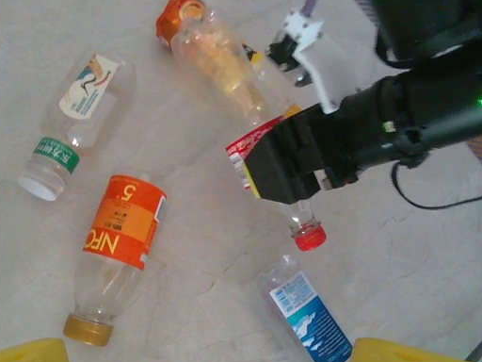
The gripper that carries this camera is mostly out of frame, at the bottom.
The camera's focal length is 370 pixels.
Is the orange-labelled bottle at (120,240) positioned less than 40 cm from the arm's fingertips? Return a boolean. true
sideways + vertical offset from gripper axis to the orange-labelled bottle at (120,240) left 7.4 cm and down 8.6 cm
